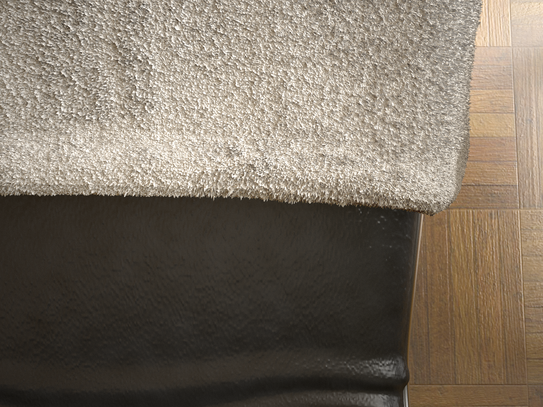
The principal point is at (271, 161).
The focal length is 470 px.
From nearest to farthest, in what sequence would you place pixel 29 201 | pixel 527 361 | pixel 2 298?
pixel 29 201 < pixel 2 298 < pixel 527 361

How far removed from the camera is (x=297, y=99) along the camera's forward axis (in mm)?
299

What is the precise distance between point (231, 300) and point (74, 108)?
7.3 inches

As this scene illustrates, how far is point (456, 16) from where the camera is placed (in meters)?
0.29

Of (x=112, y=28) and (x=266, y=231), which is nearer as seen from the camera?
(x=112, y=28)

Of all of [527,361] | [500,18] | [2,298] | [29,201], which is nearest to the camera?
[29,201]

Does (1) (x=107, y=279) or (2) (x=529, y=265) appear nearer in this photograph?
(1) (x=107, y=279)

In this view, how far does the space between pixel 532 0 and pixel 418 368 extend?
61 centimetres

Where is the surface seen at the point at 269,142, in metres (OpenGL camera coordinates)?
(0.00, 0.01, -0.30)

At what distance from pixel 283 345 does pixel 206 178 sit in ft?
0.54

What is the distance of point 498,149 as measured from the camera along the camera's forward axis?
733 mm

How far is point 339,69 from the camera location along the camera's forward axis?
295 millimetres

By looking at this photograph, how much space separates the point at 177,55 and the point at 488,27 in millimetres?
631

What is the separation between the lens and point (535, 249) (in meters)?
0.72

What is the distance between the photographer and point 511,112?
0.74 m

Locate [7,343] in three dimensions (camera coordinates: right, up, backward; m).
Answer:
(-0.21, -0.15, -0.38)

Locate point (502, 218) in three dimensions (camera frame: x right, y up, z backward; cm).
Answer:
(36, -9, -72)

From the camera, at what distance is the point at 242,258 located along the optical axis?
1.17 feet

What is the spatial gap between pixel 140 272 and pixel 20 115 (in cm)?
14

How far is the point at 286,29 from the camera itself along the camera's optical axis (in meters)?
0.29

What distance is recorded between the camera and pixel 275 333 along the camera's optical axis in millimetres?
376

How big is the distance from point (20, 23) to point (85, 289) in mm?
200

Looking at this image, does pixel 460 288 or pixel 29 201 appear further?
pixel 460 288
